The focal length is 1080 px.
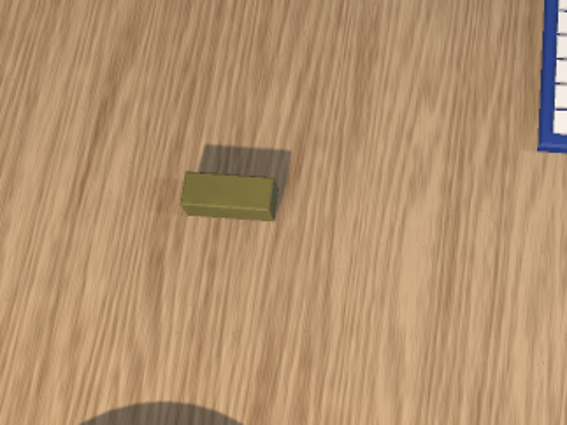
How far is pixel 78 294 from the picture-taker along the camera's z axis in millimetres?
750

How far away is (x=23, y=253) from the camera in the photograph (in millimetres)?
764

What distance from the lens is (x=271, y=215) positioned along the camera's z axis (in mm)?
731

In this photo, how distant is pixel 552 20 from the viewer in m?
0.749

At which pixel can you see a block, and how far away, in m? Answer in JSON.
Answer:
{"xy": [230, 195], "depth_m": 0.728}
